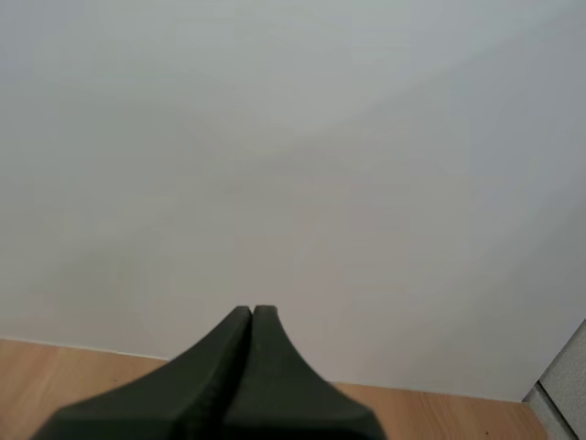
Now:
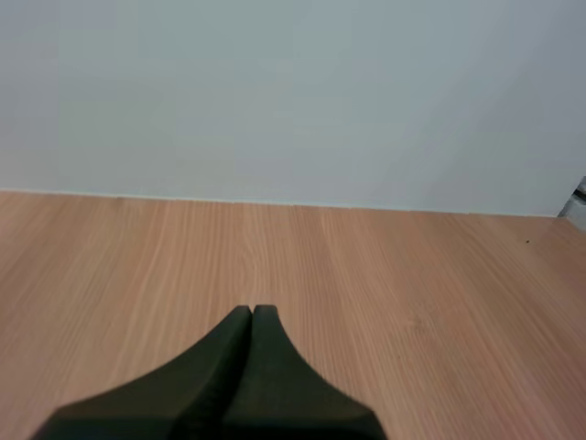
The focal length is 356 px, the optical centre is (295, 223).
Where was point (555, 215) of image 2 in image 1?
[519, 401]
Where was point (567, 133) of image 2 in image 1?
[521, 347]
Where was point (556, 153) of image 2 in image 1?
[514, 359]
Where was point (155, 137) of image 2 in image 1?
[195, 324]
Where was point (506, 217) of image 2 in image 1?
[474, 400]
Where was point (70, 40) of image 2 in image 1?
[148, 270]
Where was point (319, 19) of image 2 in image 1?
[323, 272]
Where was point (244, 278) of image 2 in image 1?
out of view
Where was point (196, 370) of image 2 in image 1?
on the gripper
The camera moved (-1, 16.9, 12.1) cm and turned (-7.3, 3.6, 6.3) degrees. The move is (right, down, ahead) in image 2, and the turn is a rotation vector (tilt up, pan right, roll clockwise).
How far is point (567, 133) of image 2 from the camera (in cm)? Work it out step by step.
Match in image 1: (521, 347)
Lens distortion: small
With the camera's turn undone = (521, 347) rotated by (7.3, -3.6, -6.3) degrees = (494, 272)
Disparity in y = 272 − 133 = 139 px
Pixels from centre = 272 − 223 = 49 px
Depth = (focal length × move down − pixels from centre × move ahead) / disparity = (356 × 16.9 − 49 × 12.1) / 139 = (6016.4 − 592.9) / 139 = 5423.5 / 139 = 39.0 cm
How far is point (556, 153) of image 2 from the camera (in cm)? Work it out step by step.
Match in image 1: (514, 359)
Lens distortion: small
With the camera's turn undone = (514, 359) rotated by (7.3, -3.6, -6.3) degrees = (488, 284)
Disparity in y = 284 − 153 = 131 px
Pixels from centre = 284 − 223 = 61 px
Depth = (focal length × move down − pixels from centre × move ahead) / disparity = (356 × 16.9 − 61 × 12.1) / 131 = (6016.4 − 738.1) / 131 = 5278.3 / 131 = 40.3 cm
